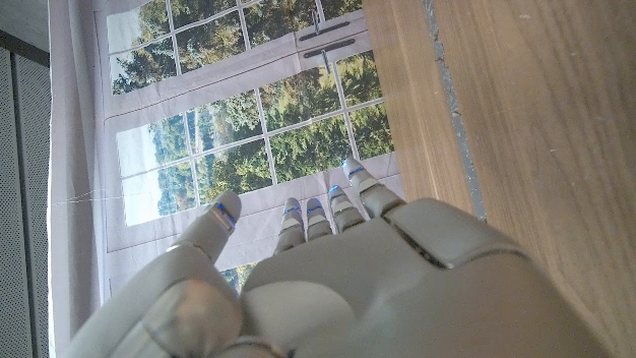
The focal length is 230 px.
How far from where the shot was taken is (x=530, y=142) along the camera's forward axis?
171 mm

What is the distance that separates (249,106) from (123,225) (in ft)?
1.403

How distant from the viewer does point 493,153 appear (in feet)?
0.695

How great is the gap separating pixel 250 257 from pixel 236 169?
199 mm

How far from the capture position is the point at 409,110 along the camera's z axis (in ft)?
1.279

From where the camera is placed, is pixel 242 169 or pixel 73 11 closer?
pixel 242 169

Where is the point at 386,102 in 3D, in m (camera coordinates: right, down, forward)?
(0.152, -0.157, 0.516)

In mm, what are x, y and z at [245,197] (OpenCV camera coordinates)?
(-177, 42, 545)

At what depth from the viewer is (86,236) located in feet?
1.846

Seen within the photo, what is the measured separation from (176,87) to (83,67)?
301 millimetres

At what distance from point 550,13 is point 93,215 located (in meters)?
0.861

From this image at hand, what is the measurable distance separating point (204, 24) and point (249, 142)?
34.0 cm

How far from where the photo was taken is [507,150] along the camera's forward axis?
0.194m

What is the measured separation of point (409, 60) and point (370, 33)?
0.810 feet

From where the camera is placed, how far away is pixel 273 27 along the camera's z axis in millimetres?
593

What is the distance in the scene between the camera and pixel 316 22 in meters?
0.580

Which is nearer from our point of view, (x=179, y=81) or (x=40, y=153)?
(x=179, y=81)

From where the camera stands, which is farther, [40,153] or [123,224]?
[40,153]

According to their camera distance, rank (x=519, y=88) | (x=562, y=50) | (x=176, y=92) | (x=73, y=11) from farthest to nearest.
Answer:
(x=73, y=11)
(x=176, y=92)
(x=519, y=88)
(x=562, y=50)

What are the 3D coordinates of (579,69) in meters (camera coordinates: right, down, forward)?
(0.144, -0.055, 0.132)

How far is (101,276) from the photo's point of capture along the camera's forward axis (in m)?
0.552

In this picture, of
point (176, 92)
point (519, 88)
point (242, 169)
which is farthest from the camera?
point (176, 92)

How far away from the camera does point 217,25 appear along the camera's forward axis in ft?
2.015
